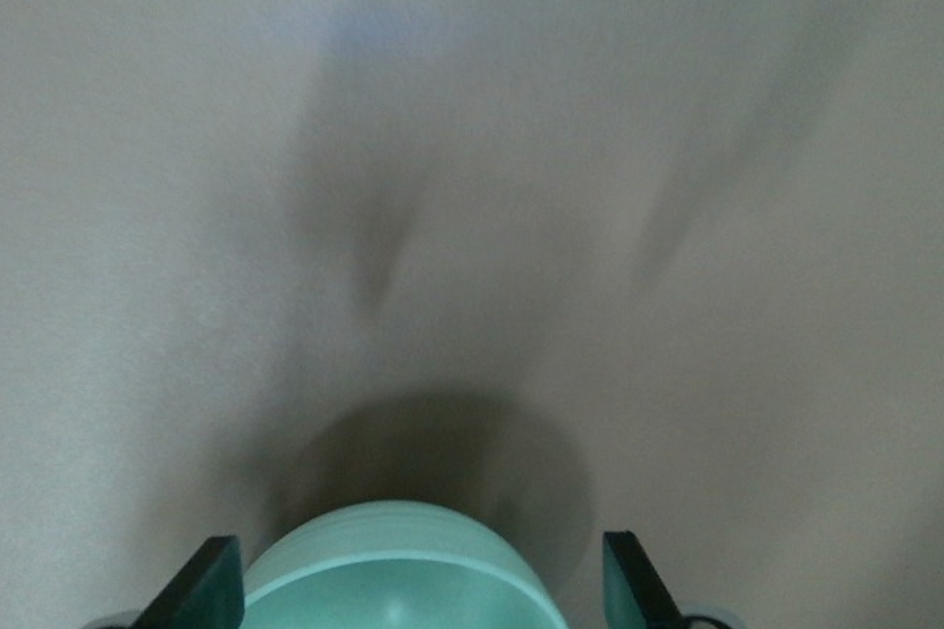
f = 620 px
The axial distance from the jaws to the bowl at x=407, y=601 is 69 mm.
The horizontal offset in the image from the tool tip to the bowl at x=407, y=601 is 11 mm to the left.
